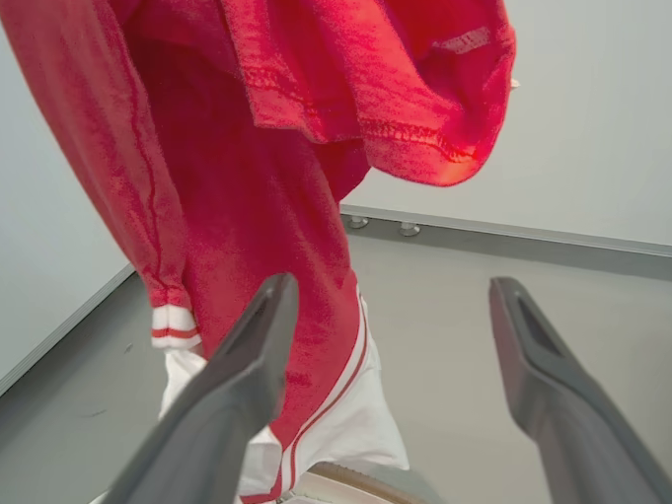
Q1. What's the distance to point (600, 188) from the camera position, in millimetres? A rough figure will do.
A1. 647 mm.

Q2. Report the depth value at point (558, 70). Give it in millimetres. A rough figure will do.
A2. 579 mm.

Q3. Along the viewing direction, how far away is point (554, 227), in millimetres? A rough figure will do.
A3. 713 mm.

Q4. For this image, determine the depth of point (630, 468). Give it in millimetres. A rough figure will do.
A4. 63 mm.

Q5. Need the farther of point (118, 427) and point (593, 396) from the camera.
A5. Point (118, 427).

